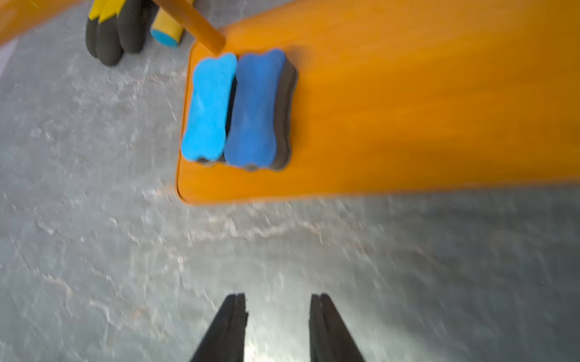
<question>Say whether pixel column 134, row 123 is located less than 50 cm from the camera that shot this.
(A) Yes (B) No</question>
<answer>A</answer>
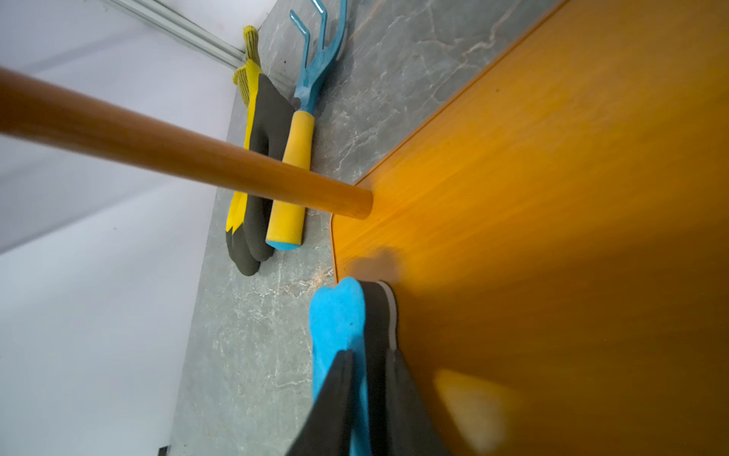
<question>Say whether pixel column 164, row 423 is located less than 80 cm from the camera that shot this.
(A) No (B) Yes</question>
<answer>B</answer>
